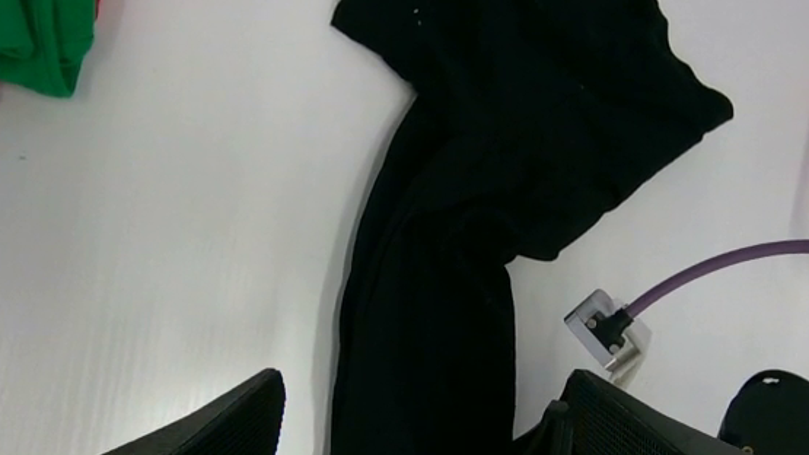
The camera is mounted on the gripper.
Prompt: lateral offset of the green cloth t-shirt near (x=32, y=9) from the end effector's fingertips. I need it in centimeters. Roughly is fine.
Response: 18 to the left

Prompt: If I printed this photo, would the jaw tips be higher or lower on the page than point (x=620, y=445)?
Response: Higher

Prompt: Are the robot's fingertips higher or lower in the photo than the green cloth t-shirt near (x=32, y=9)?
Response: Lower

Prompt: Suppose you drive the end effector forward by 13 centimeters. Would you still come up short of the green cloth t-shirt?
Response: Yes

